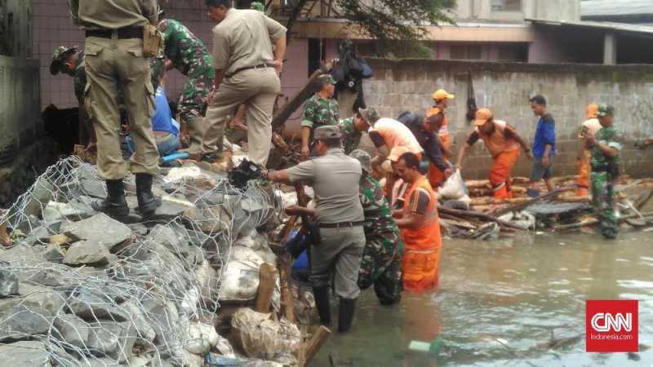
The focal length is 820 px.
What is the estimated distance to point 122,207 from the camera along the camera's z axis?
532 centimetres

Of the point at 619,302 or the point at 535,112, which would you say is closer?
the point at 619,302

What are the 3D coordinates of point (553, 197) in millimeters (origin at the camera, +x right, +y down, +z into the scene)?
(3218, 203, 11641)

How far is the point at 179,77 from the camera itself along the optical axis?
43.1 ft

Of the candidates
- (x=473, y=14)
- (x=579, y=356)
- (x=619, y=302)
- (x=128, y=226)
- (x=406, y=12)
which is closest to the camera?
(x=128, y=226)

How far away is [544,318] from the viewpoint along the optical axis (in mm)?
7156

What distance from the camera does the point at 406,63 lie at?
13352 millimetres

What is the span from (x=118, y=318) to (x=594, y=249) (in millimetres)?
7590

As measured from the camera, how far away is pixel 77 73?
7324mm

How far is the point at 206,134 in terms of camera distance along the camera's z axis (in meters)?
7.12

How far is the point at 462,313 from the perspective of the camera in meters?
7.31

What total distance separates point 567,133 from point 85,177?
11.0 m

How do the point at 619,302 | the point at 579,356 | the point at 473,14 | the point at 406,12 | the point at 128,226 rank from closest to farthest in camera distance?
the point at 128,226 < the point at 579,356 < the point at 619,302 < the point at 406,12 < the point at 473,14

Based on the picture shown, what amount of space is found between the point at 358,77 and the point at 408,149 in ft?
12.6

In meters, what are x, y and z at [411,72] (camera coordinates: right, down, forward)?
(1.40, -1.82, 13.41)

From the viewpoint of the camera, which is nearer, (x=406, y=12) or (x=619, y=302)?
(x=619, y=302)

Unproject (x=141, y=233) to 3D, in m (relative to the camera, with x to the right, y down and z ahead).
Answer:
(-1.14, 0.31, 5.07)

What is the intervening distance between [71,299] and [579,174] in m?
12.0

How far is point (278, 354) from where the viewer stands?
206 inches

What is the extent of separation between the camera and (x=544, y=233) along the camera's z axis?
10945 millimetres

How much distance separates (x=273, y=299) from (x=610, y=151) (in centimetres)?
591

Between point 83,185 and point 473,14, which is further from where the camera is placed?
point 473,14

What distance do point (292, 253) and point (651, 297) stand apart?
3464mm
